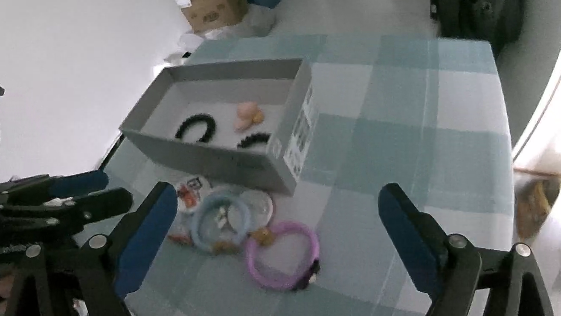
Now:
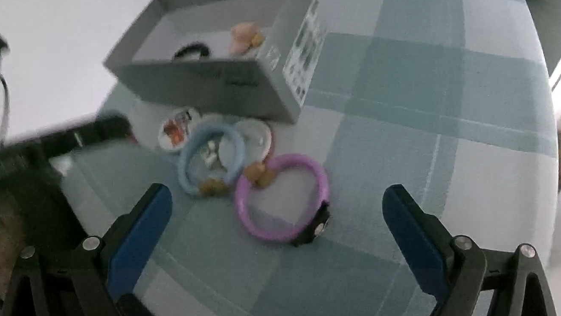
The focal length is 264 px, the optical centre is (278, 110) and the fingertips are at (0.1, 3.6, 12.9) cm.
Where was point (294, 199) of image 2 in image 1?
[292, 255]
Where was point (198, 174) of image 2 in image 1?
[210, 234]
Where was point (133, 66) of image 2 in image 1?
[147, 137]
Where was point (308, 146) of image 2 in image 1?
[303, 214]
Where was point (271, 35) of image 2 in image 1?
[275, 130]
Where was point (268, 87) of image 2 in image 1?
[271, 171]
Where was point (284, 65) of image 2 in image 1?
[285, 152]
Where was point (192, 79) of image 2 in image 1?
[204, 155]
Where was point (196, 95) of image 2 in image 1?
[205, 166]
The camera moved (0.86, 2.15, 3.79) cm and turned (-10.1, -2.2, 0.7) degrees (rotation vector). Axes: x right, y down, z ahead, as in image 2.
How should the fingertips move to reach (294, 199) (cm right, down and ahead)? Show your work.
Match in image 1: (292, 255)
Lens distortion: too large to triangulate
Depth ≈ 14.3 cm
Right of the camera ≈ 0.9 cm
Down from the camera ≈ 5.0 cm
Offset = (right, down, depth) - fingertips = (0.9, 5.0, 14.3) - (0.1, 3.6, 12.9) = (0.8, 1.4, 1.4) cm
Between the fingers? maybe
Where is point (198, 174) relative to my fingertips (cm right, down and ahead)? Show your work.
Match in image 1: (210, 234)
Lens distortion: too large to triangulate
Depth ≈ 17.6 cm
Right of the camera ≈ -5.6 cm
Down from the camera ≈ 4.5 cm
Offset = (right, down, depth) - fingertips = (-5.6, 4.5, 17.6) - (0.1, 3.6, 12.9) = (-5.7, 0.9, 4.7) cm
Between the fingers? no
